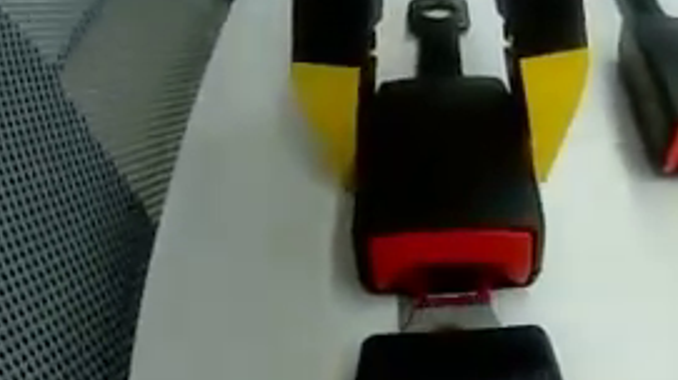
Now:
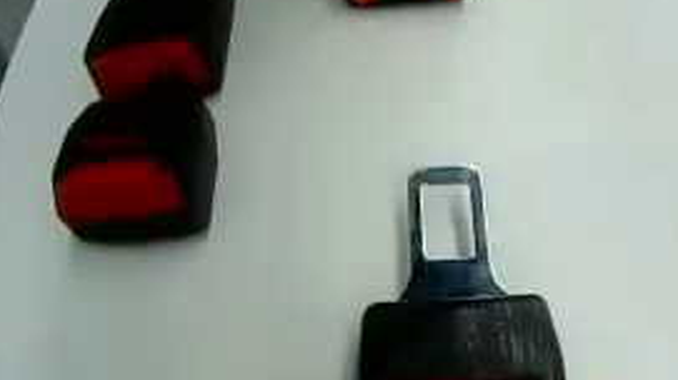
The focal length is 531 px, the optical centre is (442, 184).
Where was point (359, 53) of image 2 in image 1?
[670, 235]
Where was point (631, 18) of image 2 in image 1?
out of view
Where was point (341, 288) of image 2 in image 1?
out of view
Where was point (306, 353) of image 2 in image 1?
out of view
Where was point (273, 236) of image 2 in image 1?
out of view
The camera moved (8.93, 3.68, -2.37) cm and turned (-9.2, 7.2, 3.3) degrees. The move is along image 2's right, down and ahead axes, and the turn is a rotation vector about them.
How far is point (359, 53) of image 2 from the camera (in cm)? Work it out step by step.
In image 1: (670, 235)
Lens distortion: too large to triangulate
Depth by eye ≈ 20.3 cm
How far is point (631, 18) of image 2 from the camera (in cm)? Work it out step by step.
In image 1: out of view, so can't triangulate
Depth by eye ≈ 22.6 cm
